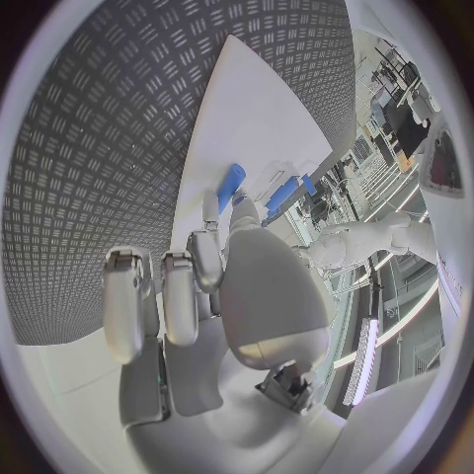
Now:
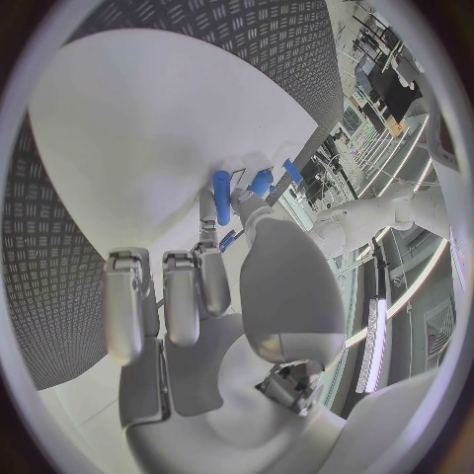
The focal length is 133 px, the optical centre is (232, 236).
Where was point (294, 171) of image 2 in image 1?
[310, 184]
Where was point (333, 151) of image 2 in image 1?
[341, 176]
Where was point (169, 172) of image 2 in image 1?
[247, 156]
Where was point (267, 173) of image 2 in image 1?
[294, 179]
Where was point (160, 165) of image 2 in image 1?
[246, 149]
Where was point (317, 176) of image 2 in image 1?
[323, 197]
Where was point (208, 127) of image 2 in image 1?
[275, 137]
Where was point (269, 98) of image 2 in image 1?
[307, 127]
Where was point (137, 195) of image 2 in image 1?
[226, 162]
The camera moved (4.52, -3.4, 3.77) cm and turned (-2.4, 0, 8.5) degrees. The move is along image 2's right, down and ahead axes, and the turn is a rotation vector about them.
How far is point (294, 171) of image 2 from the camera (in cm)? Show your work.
Same point in image 1: (310, 184)
Lens distortion: too large to triangulate
Depth ~ 21.6 cm
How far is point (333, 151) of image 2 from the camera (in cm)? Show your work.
Same point in image 1: (341, 176)
Lens distortion: too large to triangulate
Depth ~ 54.4 cm
